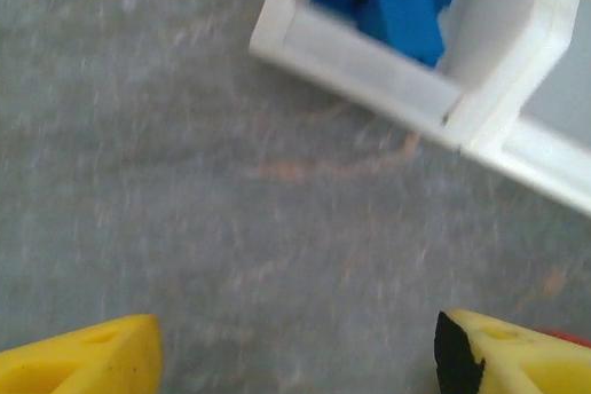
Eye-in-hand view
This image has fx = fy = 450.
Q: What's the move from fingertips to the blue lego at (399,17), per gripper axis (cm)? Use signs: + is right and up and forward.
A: [5.4, 4.0, 18.0]
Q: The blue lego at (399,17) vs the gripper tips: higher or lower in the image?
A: higher
